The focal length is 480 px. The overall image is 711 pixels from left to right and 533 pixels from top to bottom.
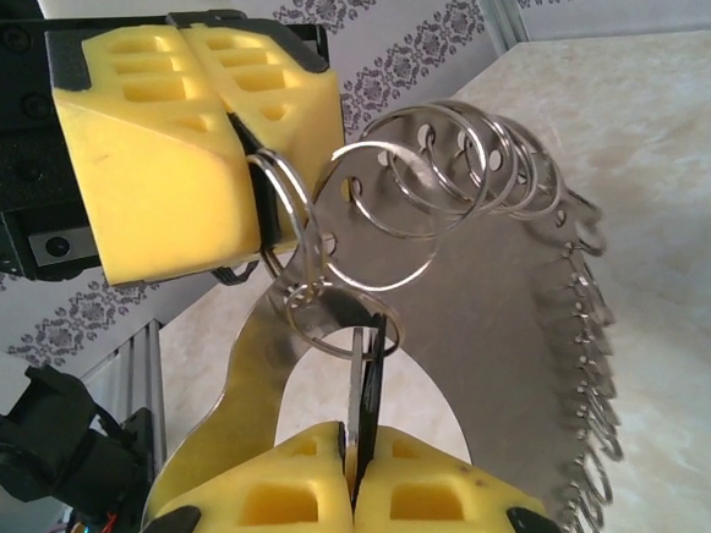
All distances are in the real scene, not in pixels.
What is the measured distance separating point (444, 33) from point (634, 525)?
28.55 inches

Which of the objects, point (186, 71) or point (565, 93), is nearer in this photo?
point (186, 71)

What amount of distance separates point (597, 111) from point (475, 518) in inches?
21.14

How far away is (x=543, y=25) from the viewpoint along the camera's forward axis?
0.730 meters

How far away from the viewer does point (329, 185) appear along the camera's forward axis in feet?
0.326

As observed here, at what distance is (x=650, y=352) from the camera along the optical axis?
0.287m

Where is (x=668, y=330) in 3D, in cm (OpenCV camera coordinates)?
(19.1, 3.9, 29.1)

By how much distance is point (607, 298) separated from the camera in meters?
0.332

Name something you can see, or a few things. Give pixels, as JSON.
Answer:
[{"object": "keyring", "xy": [424, 272]}, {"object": "small key", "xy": [366, 384]}]

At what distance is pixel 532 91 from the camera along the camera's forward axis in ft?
2.006

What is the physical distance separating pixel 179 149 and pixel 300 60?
0.137 ft

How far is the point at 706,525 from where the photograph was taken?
0.706 feet

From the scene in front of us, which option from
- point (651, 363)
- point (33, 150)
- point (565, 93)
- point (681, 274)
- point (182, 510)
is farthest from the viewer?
point (565, 93)

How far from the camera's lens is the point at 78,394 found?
0.421 m

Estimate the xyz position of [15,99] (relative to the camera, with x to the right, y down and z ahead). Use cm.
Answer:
(-8.2, -4.0, 11.5)

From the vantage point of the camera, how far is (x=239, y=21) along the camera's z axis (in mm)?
118

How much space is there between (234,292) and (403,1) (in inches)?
19.55

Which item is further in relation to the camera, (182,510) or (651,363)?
(651,363)
